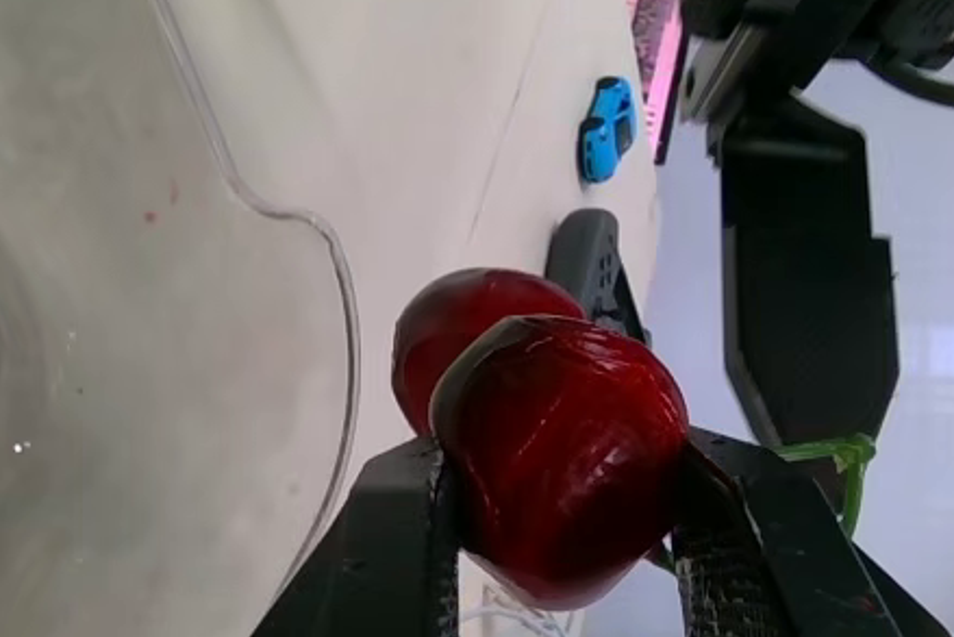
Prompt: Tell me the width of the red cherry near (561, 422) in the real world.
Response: roughly 2.9 cm

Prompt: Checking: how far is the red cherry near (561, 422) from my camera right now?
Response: roughly 8.5 cm

